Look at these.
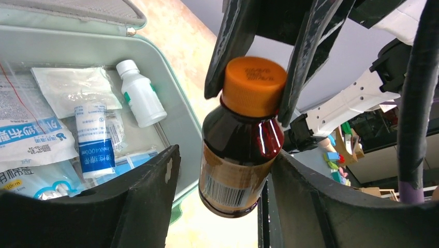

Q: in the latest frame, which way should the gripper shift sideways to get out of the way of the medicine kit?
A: right
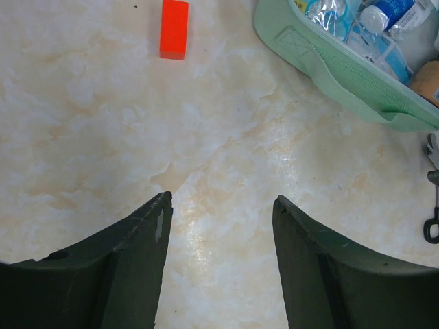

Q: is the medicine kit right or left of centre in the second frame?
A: right
